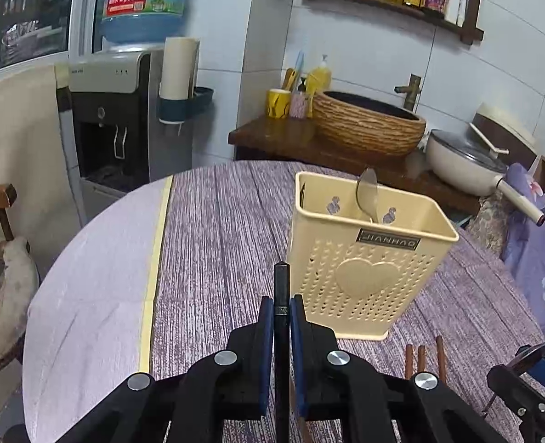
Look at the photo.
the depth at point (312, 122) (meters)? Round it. In camera coordinates, point (312, 122) has a depth of 1.03 m.
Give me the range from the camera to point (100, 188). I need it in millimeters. From where the picture was taken, point (100, 188) is about 794 mm away.
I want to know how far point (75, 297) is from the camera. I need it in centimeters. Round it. Relative to the camera, point (75, 297) sits at a depth of 27 cm.
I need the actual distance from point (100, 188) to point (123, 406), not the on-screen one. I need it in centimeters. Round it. A string stretched from point (100, 188) to point (123, 406) would measure 92 cm.
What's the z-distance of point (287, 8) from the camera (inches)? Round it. In this image, the depth of point (287, 8) is roughly 35 in.
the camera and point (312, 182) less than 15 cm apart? No.
